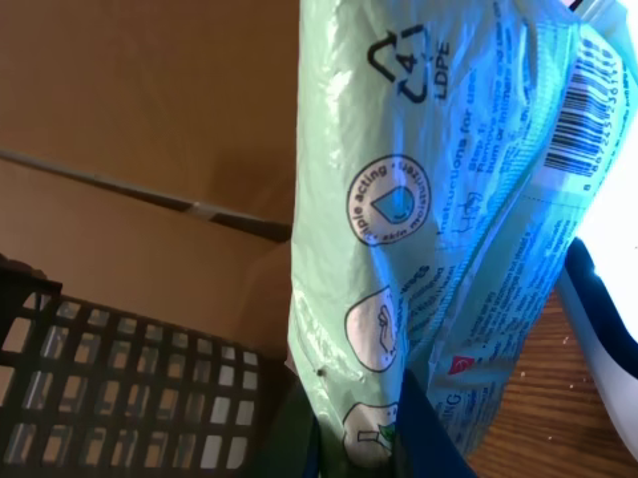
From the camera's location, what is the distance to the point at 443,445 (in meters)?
0.061

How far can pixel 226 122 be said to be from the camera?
15.22 inches

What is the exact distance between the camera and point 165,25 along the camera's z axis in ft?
0.854

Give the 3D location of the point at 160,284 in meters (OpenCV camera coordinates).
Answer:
(-0.297, 0.086, 0.835)

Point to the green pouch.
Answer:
(457, 227)

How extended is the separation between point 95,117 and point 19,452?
288 millimetres

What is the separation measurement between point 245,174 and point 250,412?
0.908 feet

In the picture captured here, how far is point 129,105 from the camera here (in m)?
0.387

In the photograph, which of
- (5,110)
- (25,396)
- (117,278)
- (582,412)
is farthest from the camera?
(117,278)

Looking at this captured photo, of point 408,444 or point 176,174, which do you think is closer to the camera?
point 408,444

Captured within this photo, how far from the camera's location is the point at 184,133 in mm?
431

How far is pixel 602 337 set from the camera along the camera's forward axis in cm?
8.9

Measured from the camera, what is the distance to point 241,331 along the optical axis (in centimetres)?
73.9

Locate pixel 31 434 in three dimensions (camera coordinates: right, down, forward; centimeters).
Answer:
(-20.2, 13.8, 31.7)

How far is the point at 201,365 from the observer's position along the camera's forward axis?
385 millimetres

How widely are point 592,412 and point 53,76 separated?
0.416 meters

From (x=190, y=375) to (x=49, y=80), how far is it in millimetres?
268

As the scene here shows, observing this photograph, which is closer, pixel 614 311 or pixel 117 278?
pixel 614 311
